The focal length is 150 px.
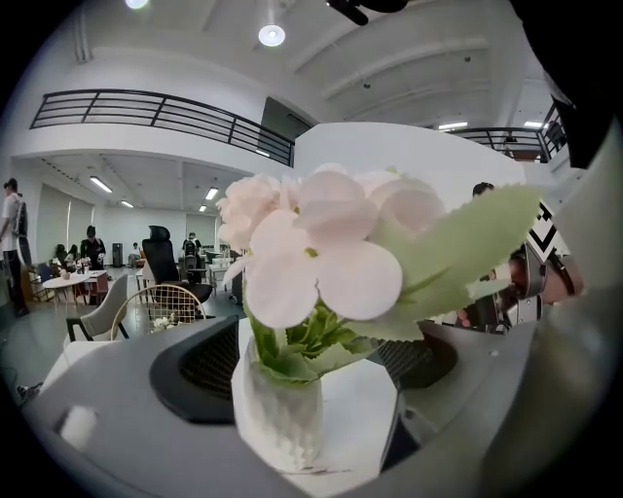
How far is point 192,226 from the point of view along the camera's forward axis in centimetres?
538.2

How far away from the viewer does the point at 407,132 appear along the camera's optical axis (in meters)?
1.655

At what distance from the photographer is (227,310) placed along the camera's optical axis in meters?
1.912

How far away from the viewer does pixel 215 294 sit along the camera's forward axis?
2427mm

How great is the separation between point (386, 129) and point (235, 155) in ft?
9.241

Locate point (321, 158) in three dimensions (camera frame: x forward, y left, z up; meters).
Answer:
(2.839, -0.235, 1.887)

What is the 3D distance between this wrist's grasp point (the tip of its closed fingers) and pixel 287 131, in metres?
6.502

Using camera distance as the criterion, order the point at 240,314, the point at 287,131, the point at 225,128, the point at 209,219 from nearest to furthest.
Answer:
the point at 240,314 < the point at 225,128 < the point at 287,131 < the point at 209,219

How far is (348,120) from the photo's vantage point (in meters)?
5.608

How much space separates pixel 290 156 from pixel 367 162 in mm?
2334

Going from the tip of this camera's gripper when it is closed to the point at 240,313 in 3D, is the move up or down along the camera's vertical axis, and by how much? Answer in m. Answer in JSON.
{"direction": "down", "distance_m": 0.902}

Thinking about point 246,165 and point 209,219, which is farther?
point 209,219

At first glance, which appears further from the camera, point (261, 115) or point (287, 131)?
point (287, 131)

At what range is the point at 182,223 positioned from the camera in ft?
17.018

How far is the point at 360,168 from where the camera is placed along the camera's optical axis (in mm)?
2235

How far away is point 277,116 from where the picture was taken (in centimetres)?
431.4

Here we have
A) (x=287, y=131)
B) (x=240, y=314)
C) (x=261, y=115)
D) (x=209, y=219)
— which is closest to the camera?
(x=240, y=314)

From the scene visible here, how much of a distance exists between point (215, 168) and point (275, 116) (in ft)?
11.409

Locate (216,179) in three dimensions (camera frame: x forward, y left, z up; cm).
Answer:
(329.0, 246.9, 177.7)

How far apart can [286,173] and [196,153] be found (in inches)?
80.47

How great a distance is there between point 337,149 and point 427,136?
1620 millimetres

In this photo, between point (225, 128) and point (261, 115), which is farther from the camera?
point (261, 115)

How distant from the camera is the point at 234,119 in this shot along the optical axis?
243.8 centimetres

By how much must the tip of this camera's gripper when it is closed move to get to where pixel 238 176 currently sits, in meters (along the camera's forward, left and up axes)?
(3.112, 1.799, 1.796)

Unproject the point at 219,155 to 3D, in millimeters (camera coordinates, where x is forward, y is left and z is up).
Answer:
(2256, 1720, 1739)

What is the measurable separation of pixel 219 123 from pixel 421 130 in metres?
3.757
